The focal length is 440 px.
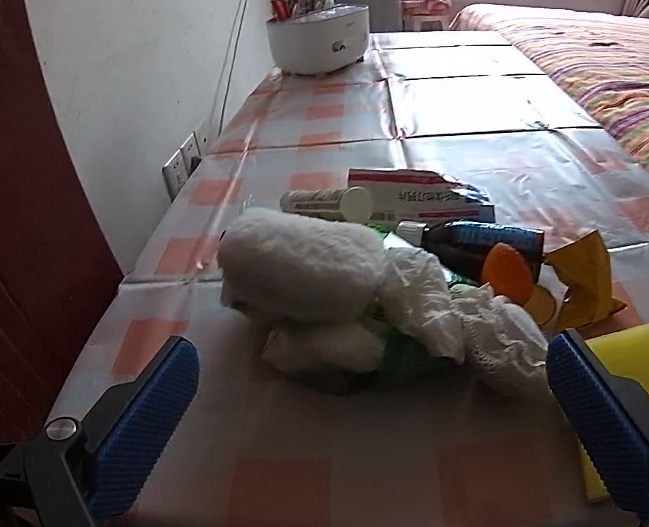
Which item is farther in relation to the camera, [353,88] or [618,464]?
[353,88]

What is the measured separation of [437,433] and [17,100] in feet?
1.24

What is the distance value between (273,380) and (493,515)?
0.525 ft

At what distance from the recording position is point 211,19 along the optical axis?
100.5cm

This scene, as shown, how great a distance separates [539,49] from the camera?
870mm

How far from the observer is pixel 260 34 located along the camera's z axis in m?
1.46

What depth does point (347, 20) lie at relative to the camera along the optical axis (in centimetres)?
73.4

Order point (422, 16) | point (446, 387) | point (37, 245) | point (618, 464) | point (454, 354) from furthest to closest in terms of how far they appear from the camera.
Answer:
point (422, 16) → point (37, 245) → point (446, 387) → point (454, 354) → point (618, 464)

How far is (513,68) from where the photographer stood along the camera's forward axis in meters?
0.73

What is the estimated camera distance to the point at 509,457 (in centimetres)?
21.1

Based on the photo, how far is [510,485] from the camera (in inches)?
7.79

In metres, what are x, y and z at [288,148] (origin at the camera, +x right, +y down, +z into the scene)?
(-0.048, -0.148, 0.551)

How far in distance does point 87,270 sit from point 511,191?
1.395 ft

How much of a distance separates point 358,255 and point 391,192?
5.59 inches

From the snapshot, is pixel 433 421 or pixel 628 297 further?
pixel 628 297

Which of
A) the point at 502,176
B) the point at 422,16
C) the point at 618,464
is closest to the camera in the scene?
the point at 618,464

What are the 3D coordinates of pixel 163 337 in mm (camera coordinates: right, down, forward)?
(-126, 60, 320)

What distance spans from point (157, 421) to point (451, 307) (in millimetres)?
182

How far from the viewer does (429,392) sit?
0.26m

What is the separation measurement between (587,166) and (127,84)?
73.3cm

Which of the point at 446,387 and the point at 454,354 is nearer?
the point at 454,354

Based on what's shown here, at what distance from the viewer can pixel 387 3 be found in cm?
199.7

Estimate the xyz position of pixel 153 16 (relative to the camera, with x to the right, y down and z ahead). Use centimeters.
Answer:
(-36.0, -47.8, 72.1)
